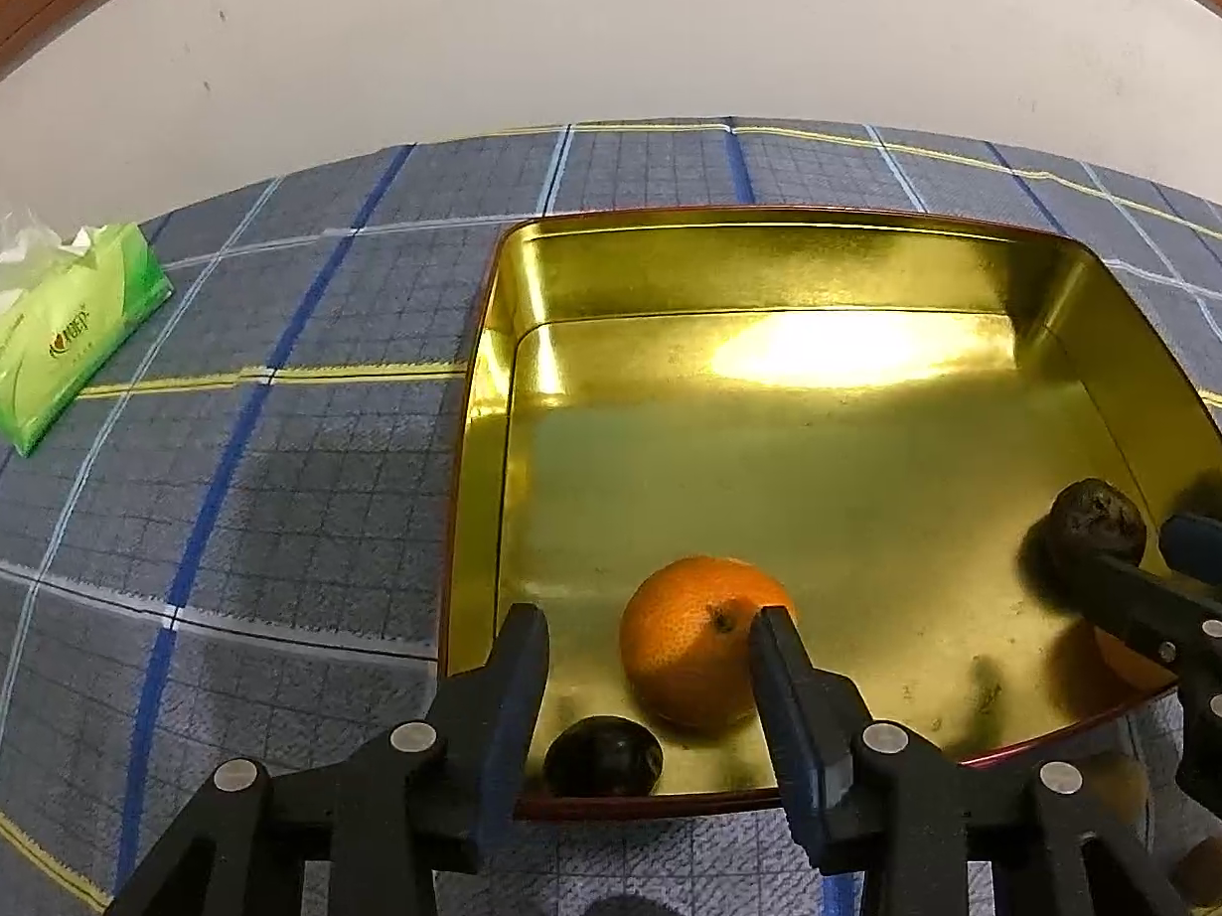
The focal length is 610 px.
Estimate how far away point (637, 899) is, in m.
0.12
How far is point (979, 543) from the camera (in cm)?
17.6
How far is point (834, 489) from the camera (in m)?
0.19
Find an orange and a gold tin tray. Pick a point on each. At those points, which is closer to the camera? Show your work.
Orange: at (688, 617), depth ≈ 12.9 cm
Gold tin tray: at (853, 406), depth ≈ 20.9 cm
Depths: 12.9 < 20.9
Answer: orange
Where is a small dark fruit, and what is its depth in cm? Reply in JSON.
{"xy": [600, 756], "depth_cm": 12.1}
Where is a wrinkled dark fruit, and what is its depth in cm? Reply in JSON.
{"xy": [1091, 514], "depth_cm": 15.4}
